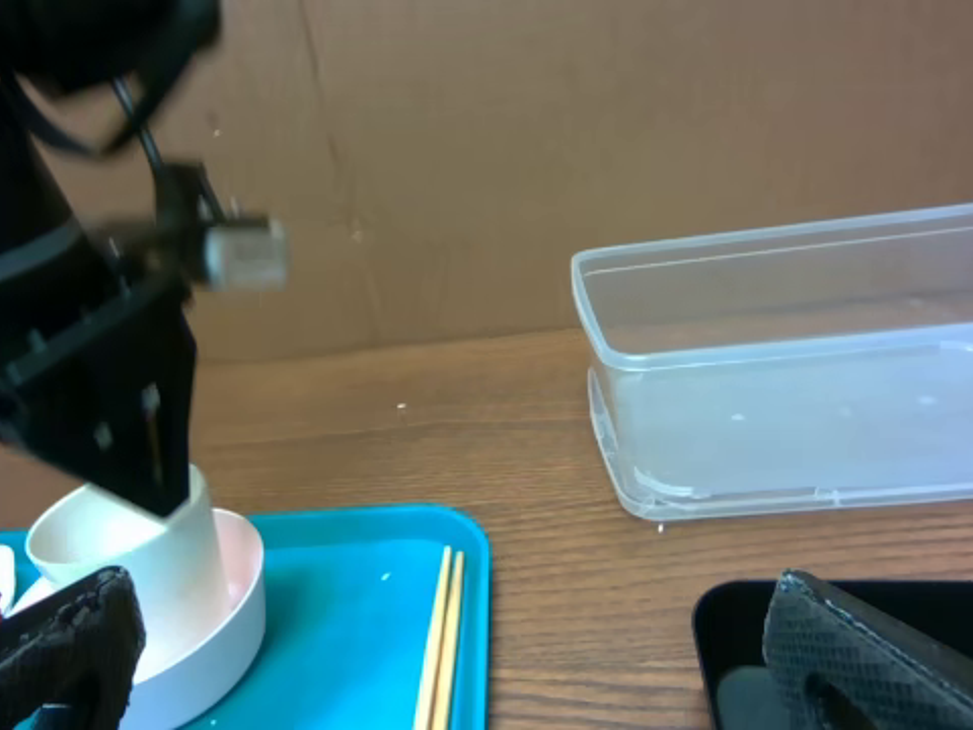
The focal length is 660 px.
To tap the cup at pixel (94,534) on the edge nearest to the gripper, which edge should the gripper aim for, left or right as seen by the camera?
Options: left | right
right
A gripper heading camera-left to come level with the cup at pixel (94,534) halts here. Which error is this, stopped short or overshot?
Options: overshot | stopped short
stopped short
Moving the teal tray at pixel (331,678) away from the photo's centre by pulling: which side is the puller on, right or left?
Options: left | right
left
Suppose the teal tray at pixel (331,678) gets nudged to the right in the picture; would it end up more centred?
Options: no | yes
yes
